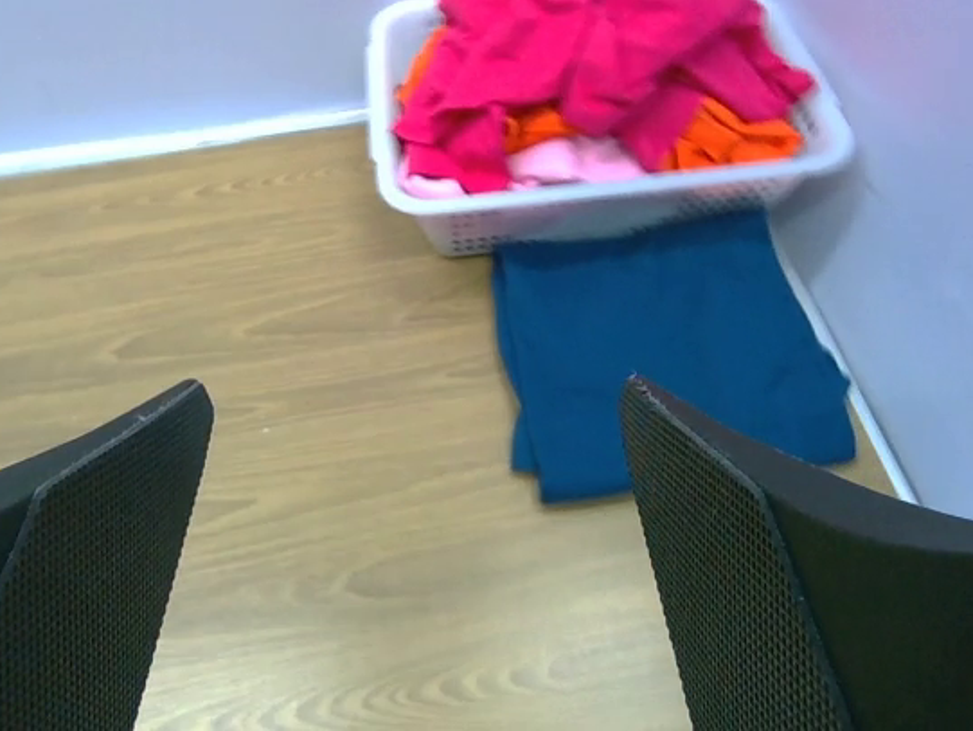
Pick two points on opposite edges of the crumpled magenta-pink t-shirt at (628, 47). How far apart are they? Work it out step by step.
Actual size: about 26.2 cm
Endpoints: (425, 74), (761, 31)
Size in the image = sqrt((761 - 425)^2 + (74 - 31)^2) = 339 px
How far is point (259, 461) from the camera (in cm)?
50.8
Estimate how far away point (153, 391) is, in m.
0.549
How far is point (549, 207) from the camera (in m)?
0.520
